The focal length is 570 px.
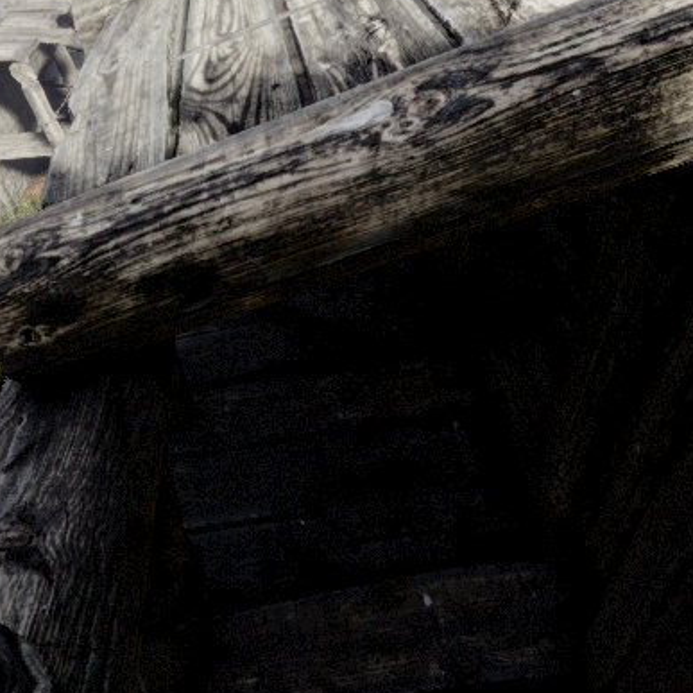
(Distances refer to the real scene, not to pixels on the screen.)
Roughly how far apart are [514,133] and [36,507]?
50.2 inches

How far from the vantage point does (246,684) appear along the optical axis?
3.05m

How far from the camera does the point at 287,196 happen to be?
1.17 m

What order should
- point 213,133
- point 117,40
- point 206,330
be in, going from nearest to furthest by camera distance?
point 213,133 → point 117,40 → point 206,330

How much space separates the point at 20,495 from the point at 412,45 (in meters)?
1.52

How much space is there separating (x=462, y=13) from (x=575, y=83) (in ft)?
2.15

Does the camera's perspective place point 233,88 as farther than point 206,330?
No

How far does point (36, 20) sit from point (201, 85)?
1396 cm

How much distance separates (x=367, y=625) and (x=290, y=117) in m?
2.72

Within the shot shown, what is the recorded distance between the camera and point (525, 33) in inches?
45.6

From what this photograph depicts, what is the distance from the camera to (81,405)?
1.42m

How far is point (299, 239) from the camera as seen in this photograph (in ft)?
4.01

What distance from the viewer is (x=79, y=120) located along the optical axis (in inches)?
69.8

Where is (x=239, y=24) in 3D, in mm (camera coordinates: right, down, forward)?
(-417, -1263, 2046)

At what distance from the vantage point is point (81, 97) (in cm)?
191

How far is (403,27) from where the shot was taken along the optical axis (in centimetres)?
164

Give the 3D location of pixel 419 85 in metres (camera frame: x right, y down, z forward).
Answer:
(0.15, -0.55, 1.16)

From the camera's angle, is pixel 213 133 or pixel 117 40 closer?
pixel 213 133

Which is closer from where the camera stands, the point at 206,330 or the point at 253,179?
the point at 253,179

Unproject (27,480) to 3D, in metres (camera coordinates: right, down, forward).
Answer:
(-0.73, 0.30, 1.27)

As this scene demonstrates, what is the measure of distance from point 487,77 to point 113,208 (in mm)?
844

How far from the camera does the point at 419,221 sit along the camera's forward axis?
1.24m

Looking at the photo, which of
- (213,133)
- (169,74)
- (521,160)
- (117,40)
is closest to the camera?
(521,160)
